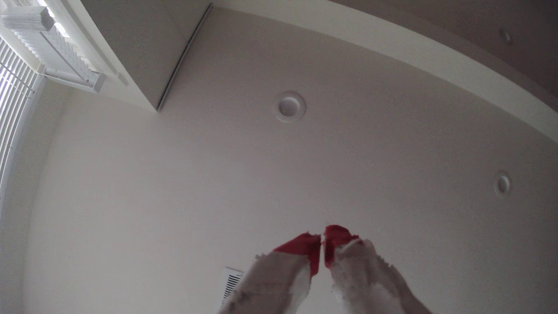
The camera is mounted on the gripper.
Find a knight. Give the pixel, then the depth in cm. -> I'd need a view that shows the knight, and this one doesn't.
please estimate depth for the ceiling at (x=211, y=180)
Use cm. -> 105.2 centimeters
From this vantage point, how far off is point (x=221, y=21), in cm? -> 118.2 centimeters
